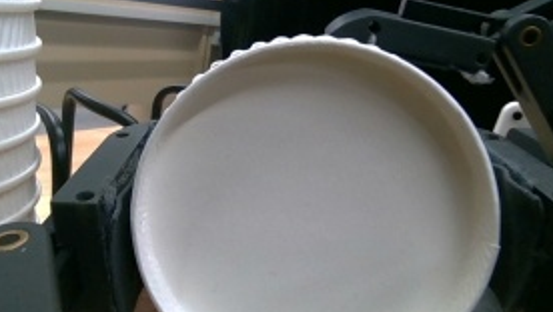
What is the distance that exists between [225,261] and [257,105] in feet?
0.10

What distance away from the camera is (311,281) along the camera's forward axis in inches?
3.35

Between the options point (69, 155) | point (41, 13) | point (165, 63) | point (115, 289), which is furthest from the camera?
point (165, 63)

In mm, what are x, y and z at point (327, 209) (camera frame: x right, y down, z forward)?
(10, 10, 86)

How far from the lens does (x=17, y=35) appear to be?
0.14 m

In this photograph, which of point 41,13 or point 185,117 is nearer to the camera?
point 185,117

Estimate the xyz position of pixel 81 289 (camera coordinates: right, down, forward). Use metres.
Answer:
(-0.034, 0.023, 0.075)

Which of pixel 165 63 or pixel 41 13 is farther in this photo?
pixel 165 63

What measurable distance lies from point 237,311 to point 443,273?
4.0 centimetres

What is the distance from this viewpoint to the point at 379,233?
8.6 cm

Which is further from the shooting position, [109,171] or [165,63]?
[165,63]

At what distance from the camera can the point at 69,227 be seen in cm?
7.1

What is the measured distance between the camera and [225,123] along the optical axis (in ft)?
0.28

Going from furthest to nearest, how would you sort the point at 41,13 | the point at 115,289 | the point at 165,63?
1. the point at 165,63
2. the point at 41,13
3. the point at 115,289

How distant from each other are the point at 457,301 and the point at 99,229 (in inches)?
2.59

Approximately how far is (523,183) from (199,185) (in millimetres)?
60

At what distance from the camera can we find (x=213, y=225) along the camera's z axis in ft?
0.28

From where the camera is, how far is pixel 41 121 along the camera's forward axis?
0.17 meters

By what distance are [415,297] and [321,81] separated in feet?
0.15

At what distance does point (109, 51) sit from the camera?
5.297ft

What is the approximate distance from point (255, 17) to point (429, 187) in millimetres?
1566

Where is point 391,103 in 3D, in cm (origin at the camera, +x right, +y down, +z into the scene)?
(2.2, -1.0, 8.5)

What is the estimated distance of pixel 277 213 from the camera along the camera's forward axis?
8.6 cm
